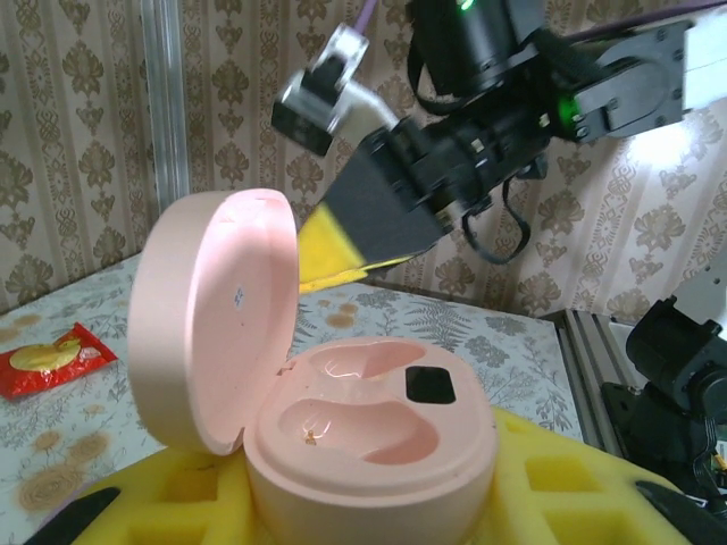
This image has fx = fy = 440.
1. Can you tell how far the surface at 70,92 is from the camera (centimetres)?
The camera's distance to the surface at 70,92 comes out to 61.0 centimetres.
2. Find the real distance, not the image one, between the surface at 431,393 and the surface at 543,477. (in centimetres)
The actual distance between the surface at 431,393 and the surface at 543,477 is close to 2.1 centimetres.
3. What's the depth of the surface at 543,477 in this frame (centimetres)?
The surface at 543,477 lies at roughly 6.8 centimetres from the camera.
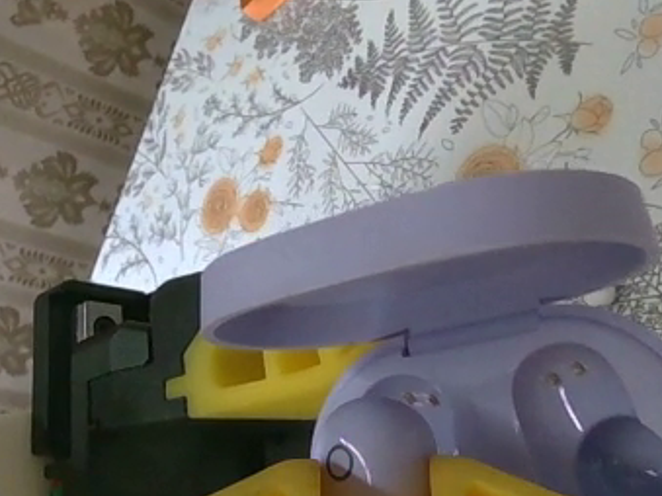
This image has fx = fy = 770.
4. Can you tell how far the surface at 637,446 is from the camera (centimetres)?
The camera's distance to the surface at 637,446 comes out to 9.7 centimetres.
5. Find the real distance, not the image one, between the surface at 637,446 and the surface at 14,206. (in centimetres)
The actual distance between the surface at 637,446 and the surface at 14,206 is close to 63.8 centimetres.
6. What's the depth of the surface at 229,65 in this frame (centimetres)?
The surface at 229,65 lies at roughly 55.0 centimetres from the camera.
